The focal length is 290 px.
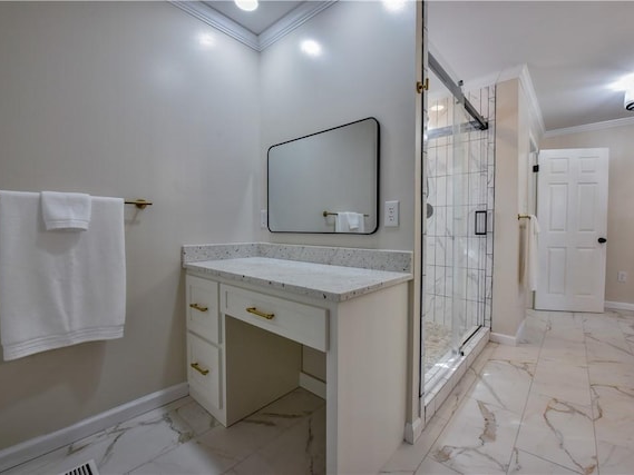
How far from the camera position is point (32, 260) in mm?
1252

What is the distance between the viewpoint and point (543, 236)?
11.7 feet

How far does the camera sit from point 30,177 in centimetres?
131

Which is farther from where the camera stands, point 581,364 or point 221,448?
point 581,364

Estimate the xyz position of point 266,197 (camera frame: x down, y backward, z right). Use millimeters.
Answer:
(-279, -2066, -343)

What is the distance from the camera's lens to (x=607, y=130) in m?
3.46

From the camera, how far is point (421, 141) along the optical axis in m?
1.35

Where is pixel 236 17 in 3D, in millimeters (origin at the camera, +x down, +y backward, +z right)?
(-1385, -1876, -498)

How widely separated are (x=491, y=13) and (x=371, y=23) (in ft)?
3.11

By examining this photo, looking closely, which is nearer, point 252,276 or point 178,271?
point 252,276

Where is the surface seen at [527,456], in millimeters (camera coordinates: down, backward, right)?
(956, -1233, 919)

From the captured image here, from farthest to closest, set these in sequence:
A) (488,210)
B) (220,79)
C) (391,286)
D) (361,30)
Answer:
(488,210) → (220,79) → (361,30) → (391,286)

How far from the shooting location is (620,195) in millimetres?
3429

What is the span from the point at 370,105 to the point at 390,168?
355mm

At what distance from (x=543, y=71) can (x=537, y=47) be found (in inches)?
17.4

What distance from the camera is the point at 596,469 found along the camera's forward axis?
1.15m

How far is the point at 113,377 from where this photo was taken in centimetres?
153

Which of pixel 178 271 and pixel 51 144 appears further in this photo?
pixel 178 271

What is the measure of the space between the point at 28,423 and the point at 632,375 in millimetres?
3401

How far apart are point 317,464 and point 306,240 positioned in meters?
1.10

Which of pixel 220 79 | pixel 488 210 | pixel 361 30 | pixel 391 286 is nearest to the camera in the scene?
pixel 391 286

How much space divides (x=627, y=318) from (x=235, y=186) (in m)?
4.33

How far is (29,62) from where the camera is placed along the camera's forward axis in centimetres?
130
